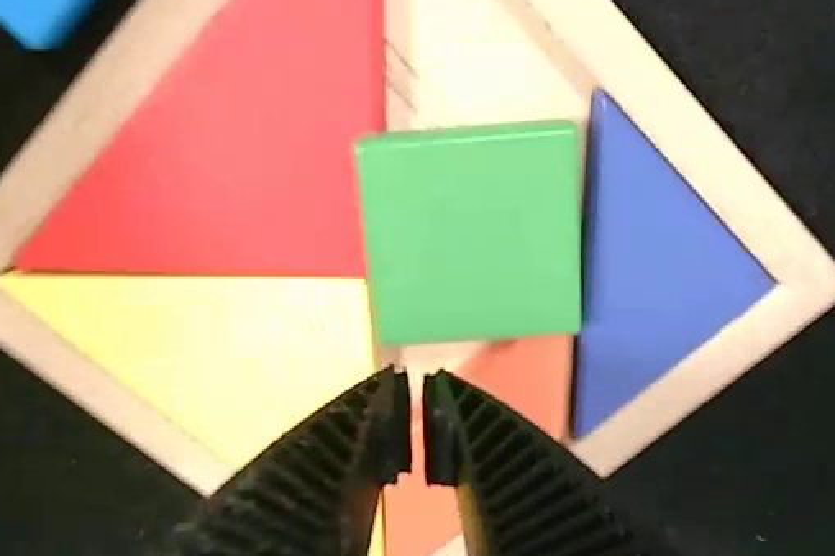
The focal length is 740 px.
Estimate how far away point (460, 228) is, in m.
0.127
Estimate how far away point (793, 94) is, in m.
0.131
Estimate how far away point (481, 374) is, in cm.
14.8
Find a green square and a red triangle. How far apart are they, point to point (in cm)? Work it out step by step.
Green square: at (469, 207), depth ≈ 12.5 cm
Red triangle: at (227, 177), depth ≈ 12.9 cm
Gap across the image ≈ 4.2 cm
Depth gap = 12.9 - 12.5 = 0.4 cm
Total distance = √(gap across the image² + depth gap²) = √(4.2² + 0.4²) = 4.2 cm
